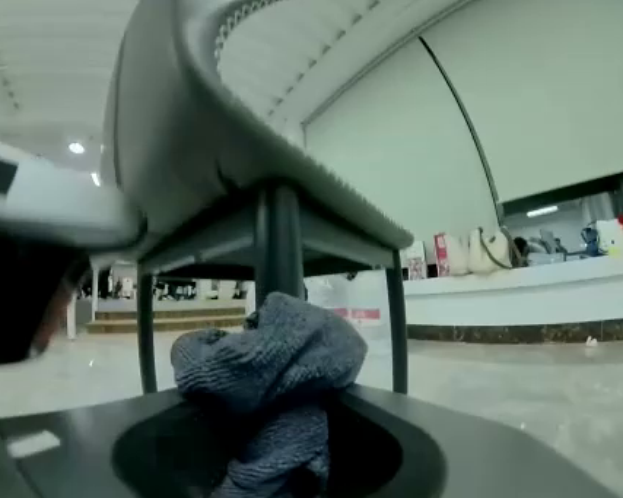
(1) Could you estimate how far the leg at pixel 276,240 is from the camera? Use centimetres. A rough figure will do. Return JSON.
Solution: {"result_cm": 12}
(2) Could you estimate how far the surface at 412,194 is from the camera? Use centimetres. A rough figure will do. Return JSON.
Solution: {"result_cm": 174}
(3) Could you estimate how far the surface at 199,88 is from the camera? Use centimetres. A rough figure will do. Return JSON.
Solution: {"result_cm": 10}
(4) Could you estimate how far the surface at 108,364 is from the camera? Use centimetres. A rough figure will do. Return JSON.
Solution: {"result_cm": 79}
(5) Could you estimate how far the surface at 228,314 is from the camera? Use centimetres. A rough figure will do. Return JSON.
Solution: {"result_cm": 240}
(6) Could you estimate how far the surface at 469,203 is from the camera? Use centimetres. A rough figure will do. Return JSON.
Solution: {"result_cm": 140}
